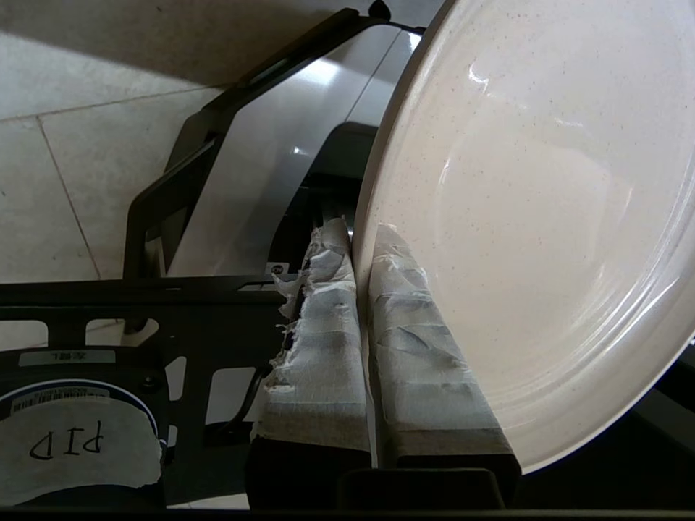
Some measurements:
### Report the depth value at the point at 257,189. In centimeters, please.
The point at 257,189 sits about 45.0 cm away.

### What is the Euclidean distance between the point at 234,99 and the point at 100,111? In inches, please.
About 10.2 in, straight-line.

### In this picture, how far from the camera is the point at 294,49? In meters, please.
The camera is 0.429 m from the point at 294,49.

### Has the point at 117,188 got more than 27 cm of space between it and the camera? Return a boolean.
True

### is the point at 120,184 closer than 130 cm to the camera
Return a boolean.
True

